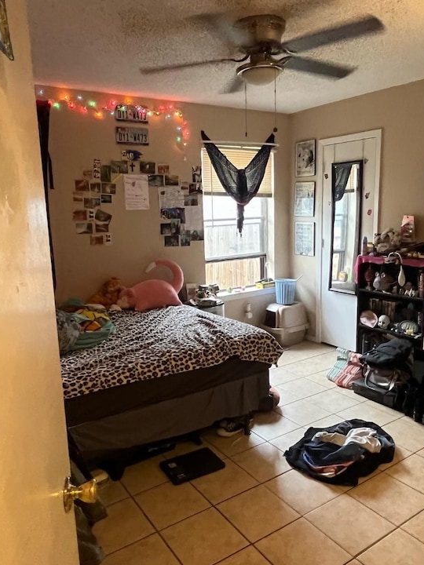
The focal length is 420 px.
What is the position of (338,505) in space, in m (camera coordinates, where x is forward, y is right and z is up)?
(2.27, 0.67, -1.20)

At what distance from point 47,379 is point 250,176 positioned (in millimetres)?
3981

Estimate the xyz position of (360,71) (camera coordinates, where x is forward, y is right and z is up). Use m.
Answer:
(3.20, 1.12, 1.59)

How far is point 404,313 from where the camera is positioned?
3.69 metres

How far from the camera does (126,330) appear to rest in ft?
10.3

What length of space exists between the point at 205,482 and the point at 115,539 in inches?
23.8

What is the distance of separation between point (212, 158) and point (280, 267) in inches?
60.2

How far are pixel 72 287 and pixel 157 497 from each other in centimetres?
201

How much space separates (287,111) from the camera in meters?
4.64

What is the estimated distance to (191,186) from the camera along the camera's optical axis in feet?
13.9

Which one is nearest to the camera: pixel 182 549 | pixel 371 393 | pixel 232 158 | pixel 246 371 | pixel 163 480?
pixel 182 549

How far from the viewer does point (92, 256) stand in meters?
3.78

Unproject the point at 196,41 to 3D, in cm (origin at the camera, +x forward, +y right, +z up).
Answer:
(247, -9, 140)

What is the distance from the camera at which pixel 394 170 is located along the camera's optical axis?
150 inches

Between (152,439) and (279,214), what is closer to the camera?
(152,439)

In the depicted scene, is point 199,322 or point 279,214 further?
point 279,214

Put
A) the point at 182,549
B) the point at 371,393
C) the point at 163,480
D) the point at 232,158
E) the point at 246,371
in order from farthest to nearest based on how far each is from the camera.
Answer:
1. the point at 232,158
2. the point at 371,393
3. the point at 246,371
4. the point at 163,480
5. the point at 182,549

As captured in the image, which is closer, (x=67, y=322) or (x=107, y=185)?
(x=67, y=322)

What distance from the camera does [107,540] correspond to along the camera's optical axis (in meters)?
2.06

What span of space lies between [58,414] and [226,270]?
3.88 metres

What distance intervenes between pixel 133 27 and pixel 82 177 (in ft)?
5.35

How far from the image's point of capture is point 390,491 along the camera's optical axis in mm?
2371

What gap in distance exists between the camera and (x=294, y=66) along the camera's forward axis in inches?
109
